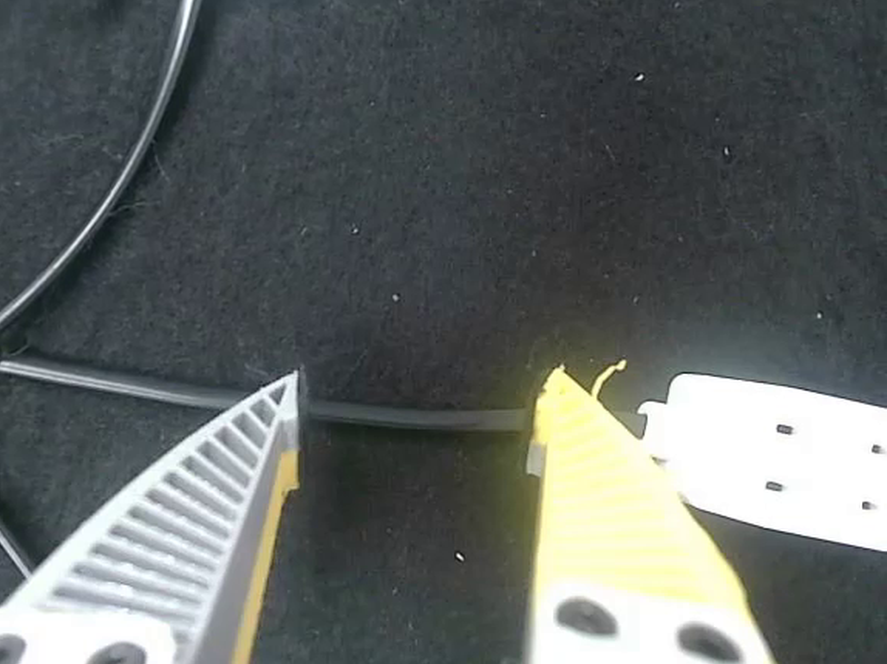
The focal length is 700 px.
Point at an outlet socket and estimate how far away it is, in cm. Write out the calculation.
Position in the image: (781, 460)
Endpoints: (753, 524), (781, 387)
Size in pixels = sqrt((781 - 753)**2 + (524 - 387)**2) = 140 px
Actual size ~ 2.9 cm
Distance = focal length * actual size / size in pixels = 700 * 2.9 / 140 = 14.5 cm
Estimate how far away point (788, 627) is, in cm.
16.3
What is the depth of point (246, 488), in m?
0.10
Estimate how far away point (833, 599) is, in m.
0.17
